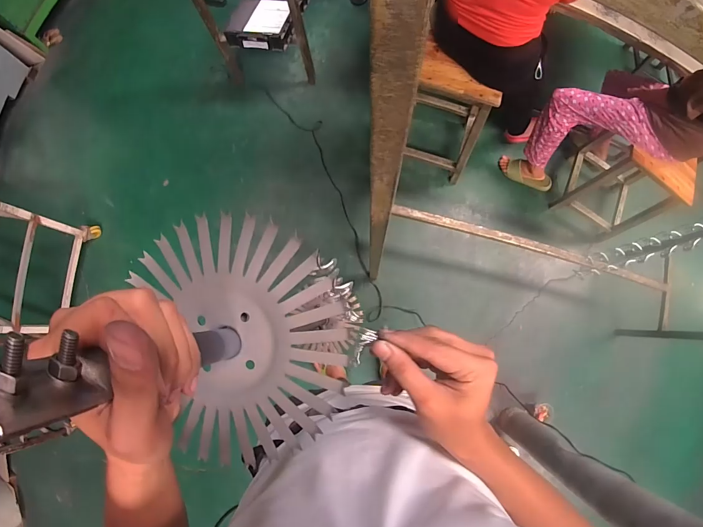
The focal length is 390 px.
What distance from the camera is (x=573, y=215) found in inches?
58.77

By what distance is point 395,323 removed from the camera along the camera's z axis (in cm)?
146.4

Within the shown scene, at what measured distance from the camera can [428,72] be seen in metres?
1.004

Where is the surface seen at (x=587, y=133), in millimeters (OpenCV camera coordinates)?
(1148, -650, 1549)

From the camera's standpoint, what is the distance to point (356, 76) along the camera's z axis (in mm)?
1522

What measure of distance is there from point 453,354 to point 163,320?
0.725ft

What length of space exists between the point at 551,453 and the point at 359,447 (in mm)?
895

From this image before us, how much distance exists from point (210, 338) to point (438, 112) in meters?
1.549

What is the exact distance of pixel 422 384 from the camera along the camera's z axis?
29.8cm

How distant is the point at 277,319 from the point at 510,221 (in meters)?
1.558

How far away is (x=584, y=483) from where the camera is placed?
693 millimetres

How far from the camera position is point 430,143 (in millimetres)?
1541

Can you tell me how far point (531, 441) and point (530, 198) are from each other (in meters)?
1.039

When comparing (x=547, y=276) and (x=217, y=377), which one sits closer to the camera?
(x=217, y=377)

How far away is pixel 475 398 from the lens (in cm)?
29.3

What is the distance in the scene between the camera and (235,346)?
0.982 ft

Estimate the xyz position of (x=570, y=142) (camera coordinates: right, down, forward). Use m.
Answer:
(1.075, -0.610, 1.612)

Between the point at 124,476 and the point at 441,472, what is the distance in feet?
0.869

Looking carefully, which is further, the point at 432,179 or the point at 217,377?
the point at 432,179

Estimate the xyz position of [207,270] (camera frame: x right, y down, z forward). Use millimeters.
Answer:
(-119, 5, 304)
